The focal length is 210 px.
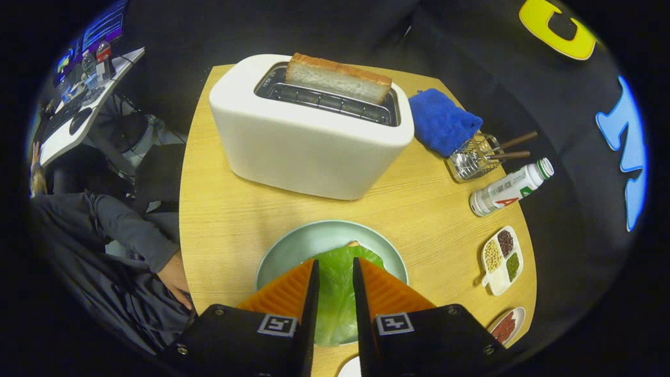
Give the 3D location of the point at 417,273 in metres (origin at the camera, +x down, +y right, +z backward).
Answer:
(0.164, 0.138, -0.309)

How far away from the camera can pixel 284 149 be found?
0.698 ft

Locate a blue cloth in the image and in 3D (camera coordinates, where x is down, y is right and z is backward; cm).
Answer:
(440, 119), at (-17.5, 23.6, -40.7)

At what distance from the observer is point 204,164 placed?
11.45 inches

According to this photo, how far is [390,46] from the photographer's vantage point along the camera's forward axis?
0.719m

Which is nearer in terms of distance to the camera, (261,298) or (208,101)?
(261,298)

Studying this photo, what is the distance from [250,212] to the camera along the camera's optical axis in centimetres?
28.3

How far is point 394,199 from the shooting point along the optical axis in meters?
0.361

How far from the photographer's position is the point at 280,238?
0.255 meters

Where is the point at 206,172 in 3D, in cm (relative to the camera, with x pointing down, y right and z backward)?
(-2.6, -20.0, -28.7)

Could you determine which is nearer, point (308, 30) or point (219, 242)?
point (219, 242)

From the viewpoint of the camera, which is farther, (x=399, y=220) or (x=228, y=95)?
(x=399, y=220)

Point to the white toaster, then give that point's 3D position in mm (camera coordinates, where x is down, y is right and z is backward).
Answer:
(309, 139), at (-53, -24, -191)

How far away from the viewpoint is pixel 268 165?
25.1 centimetres

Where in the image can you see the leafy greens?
[335, 291]

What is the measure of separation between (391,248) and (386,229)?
2.07 inches

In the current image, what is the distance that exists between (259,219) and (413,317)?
258 mm

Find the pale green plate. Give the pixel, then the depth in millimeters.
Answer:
(296, 246), 272 millimeters

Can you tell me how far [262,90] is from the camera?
0.609 feet

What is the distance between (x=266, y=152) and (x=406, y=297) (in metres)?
0.206

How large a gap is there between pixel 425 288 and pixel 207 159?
1.427 ft
